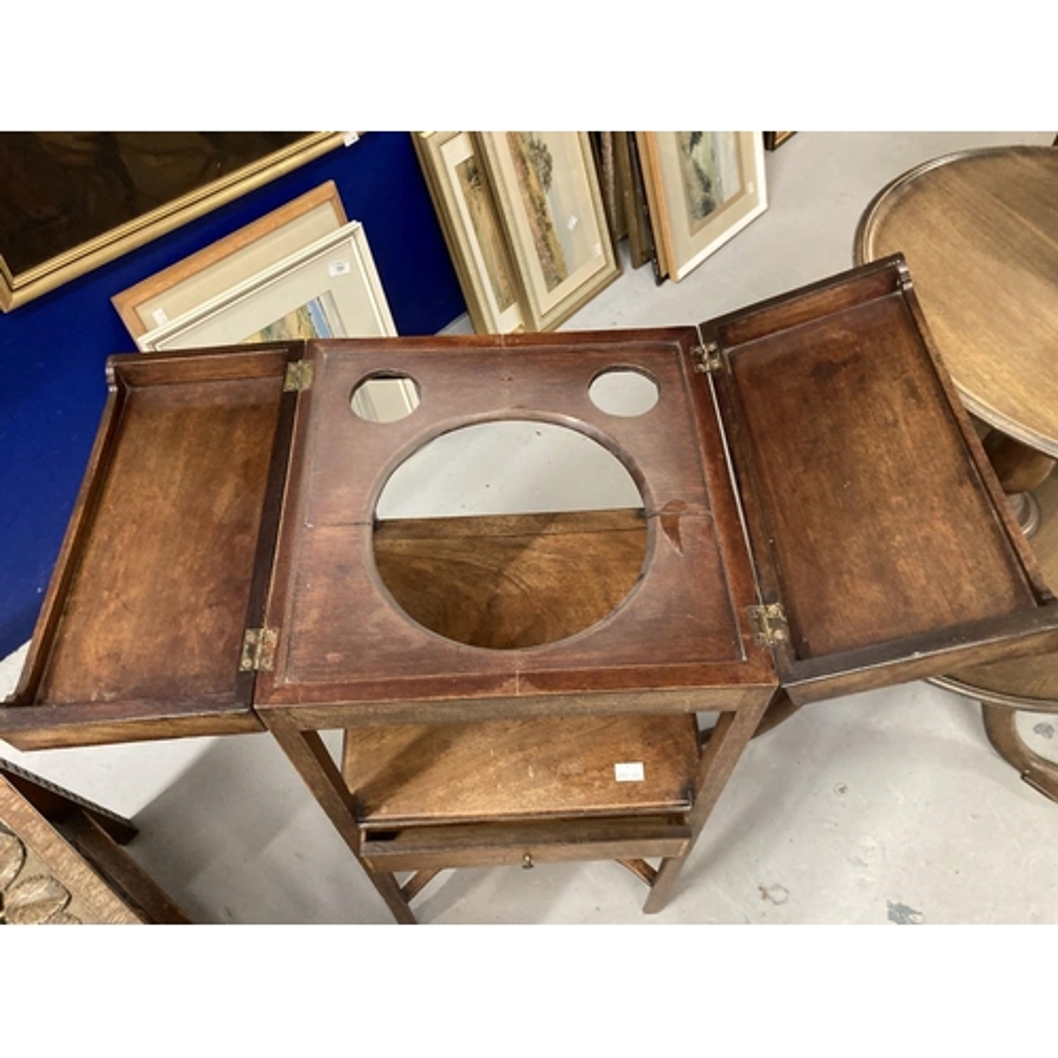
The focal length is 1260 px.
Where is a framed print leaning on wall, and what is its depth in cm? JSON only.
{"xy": [290, 301], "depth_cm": 156.9}
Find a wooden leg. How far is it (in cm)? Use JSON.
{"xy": [707, 790], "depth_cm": 112.2}
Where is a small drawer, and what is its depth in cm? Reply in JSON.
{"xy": [521, 843], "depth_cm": 118.0}
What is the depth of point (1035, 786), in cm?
146.0
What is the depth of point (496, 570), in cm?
125.4
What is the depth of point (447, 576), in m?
1.252
